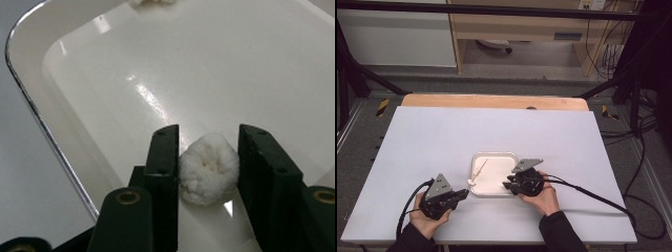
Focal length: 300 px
the small white cotton ball @ (207, 170) camera depth: 8.9 centimeters
the surface at (218, 199) range from camera: 9.8 centimeters
depth reading for the surface at (15, 31): 14.2 centimeters
distance camera to the surface at (257, 123): 12.2 centimeters
camera range to the surface at (15, 169): 12.8 centimeters
